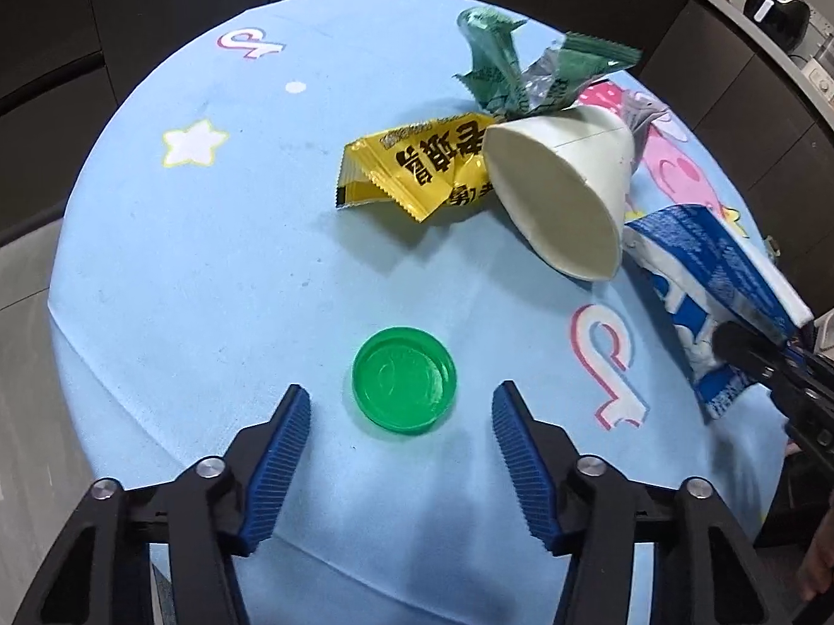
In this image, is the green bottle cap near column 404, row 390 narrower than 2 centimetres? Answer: No.
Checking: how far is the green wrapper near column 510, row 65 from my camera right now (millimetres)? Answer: ~148 millimetres.
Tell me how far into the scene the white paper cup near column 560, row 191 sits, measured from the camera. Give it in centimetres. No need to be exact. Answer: ~15 centimetres.
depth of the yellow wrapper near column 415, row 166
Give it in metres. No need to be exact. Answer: ~0.15 metres.
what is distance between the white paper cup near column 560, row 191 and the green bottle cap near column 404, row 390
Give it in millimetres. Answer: ~103 millimetres.
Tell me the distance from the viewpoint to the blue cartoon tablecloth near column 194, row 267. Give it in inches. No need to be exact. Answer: ~6 inches.
